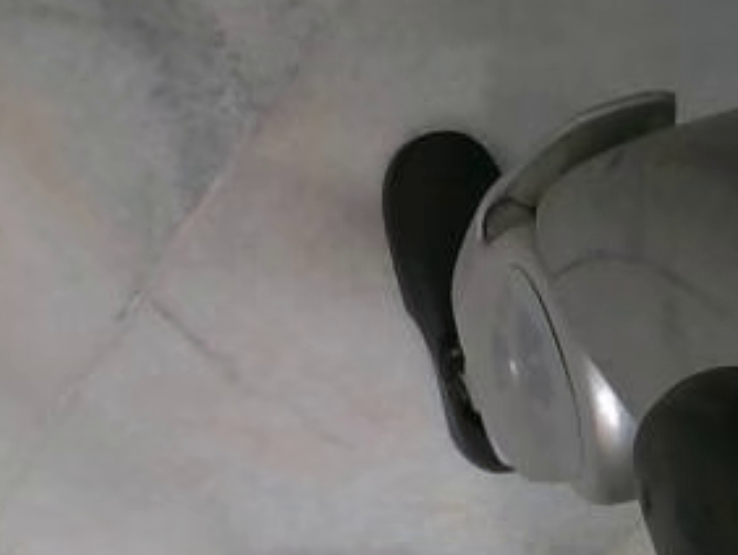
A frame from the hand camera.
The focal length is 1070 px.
Please compare the point at (527,315) and the point at (140,517) and say which is nearer to the camera. -> point at (527,315)
Now find how far the point at (527,315) is from the point at (37,260). Give it in cm. A rough figure will do. Digits only. -> 35
Range to the point at (380,286)? Give it in cm. A rough figure will do. Digits only. -> 57
